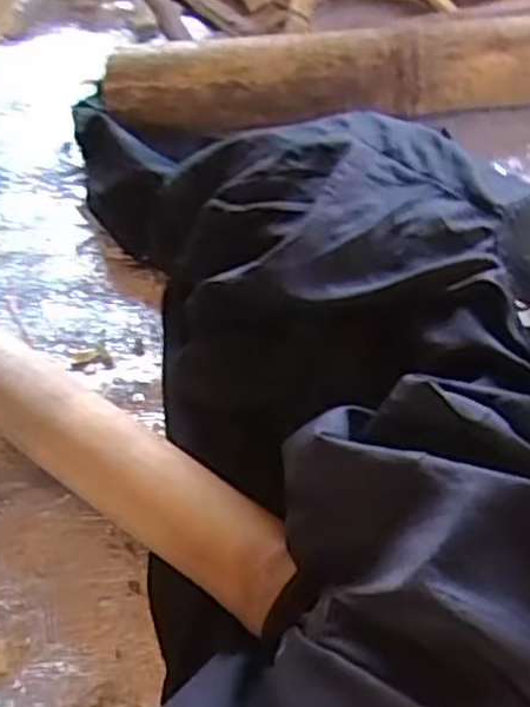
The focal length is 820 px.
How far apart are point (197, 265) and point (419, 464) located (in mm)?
289

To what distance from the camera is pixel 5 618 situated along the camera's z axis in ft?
1.937

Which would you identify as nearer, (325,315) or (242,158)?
(325,315)

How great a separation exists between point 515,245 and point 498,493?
0.714ft

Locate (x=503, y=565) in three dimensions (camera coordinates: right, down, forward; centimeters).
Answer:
(11.2, 10.0, 37.6)

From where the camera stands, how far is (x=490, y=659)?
351mm

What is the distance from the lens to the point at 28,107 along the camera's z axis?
975 millimetres

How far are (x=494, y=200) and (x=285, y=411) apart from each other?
0.209 m

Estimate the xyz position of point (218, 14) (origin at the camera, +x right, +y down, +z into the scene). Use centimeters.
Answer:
(-5.5, -41.0, 102.5)

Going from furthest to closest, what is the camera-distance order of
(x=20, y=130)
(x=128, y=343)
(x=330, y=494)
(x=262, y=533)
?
(x=20, y=130), (x=128, y=343), (x=262, y=533), (x=330, y=494)

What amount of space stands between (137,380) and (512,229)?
1.106ft

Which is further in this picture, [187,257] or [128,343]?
[128,343]

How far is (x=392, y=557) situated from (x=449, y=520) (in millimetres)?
37

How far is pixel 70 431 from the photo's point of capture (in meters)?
0.596

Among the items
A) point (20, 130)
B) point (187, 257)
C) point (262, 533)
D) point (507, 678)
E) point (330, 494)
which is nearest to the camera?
point (507, 678)

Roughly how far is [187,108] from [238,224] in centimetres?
26.4

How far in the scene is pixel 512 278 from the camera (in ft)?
1.713

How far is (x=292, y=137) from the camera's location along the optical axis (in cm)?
65.0

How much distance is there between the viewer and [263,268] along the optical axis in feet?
1.811

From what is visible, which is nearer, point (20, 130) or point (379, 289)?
point (379, 289)

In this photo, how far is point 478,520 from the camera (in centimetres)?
38.3

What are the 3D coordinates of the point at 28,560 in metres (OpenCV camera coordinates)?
(-0.176, 0.155, 0.616)

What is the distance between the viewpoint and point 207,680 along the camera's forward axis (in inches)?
18.91
